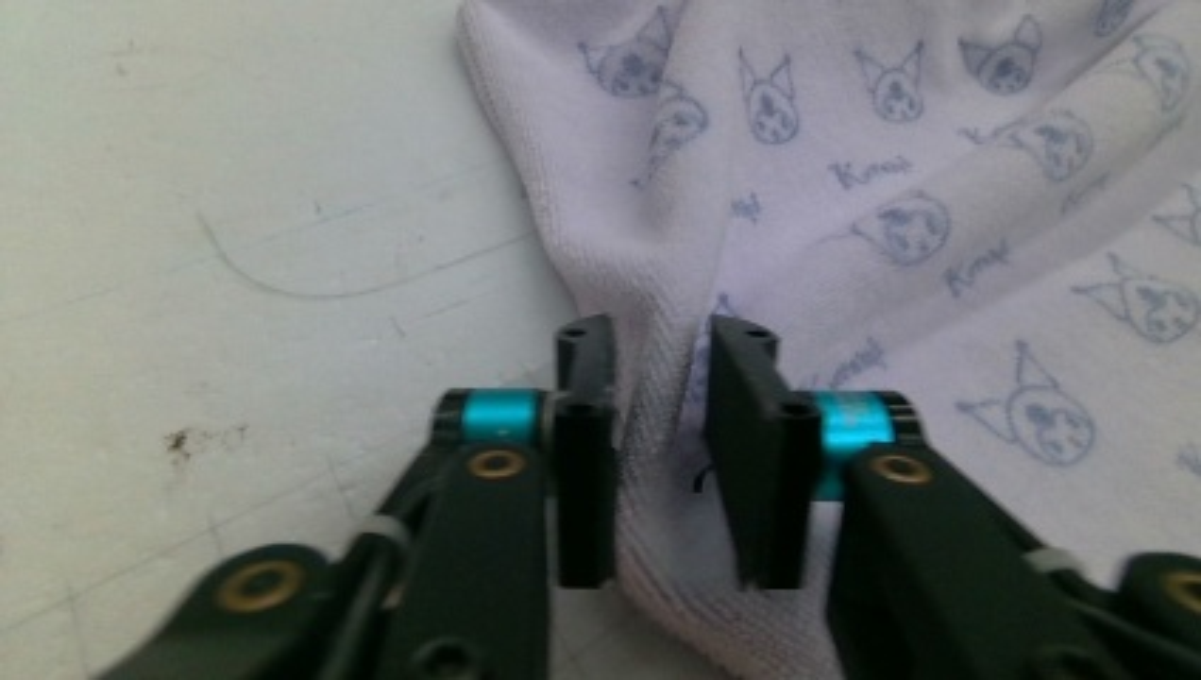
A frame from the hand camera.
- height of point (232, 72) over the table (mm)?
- around 0 millimetres
